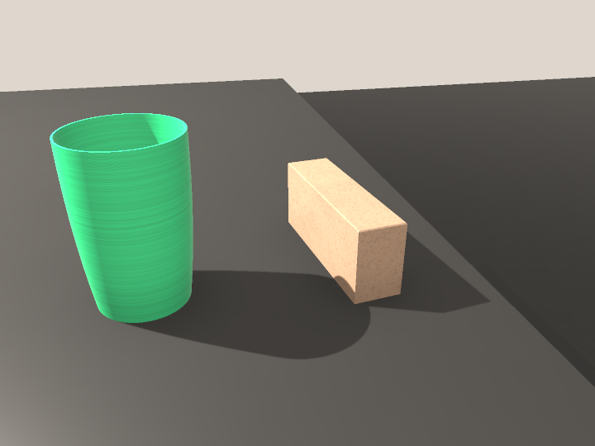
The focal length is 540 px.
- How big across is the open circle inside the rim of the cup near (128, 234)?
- 0.078 m.
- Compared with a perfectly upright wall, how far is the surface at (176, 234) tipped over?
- 4 deg.
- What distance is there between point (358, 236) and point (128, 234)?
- 0.143 m.
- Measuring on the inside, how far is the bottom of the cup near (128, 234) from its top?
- 0.118 m.
